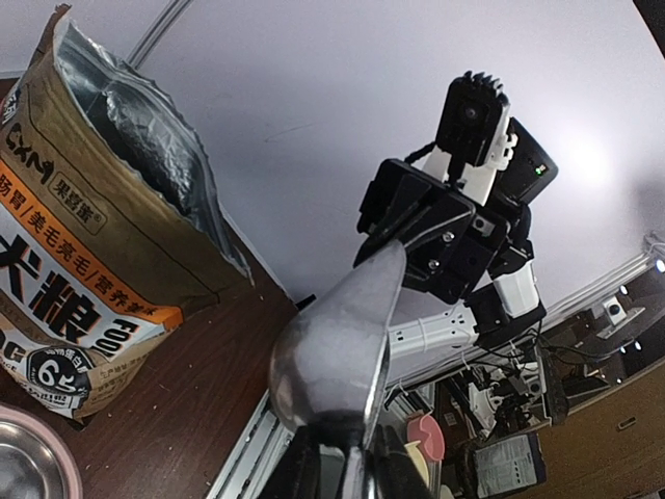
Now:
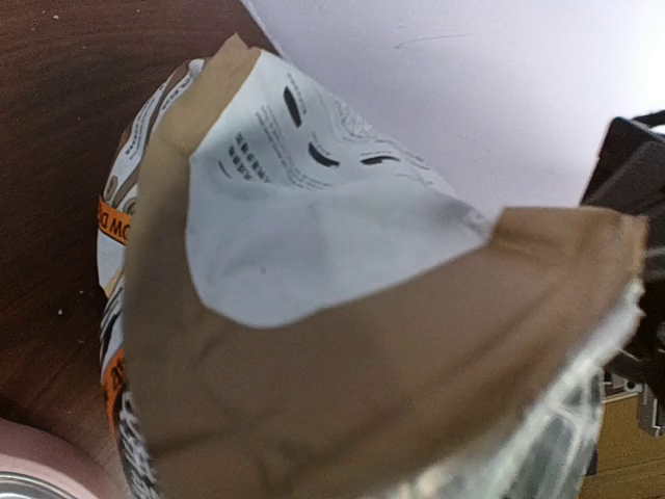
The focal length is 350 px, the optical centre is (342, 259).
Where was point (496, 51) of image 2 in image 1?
[338, 132]
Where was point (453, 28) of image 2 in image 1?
[304, 120]
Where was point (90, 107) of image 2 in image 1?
hidden
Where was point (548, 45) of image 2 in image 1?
[378, 118]
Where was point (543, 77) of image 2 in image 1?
[379, 145]
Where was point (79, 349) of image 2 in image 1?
hidden
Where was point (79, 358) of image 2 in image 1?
hidden
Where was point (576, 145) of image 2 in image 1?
hidden
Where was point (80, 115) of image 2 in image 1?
hidden
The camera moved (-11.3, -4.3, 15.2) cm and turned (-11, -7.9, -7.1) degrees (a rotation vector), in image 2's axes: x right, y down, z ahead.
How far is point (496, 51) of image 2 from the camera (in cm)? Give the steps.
Same point in image 1: (338, 132)
Lens distortion: too large to triangulate
Depth ≈ 42.0 cm
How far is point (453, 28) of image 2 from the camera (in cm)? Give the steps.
Same point in image 1: (304, 120)
Lens distortion: too large to triangulate
Depth ≈ 42.5 cm
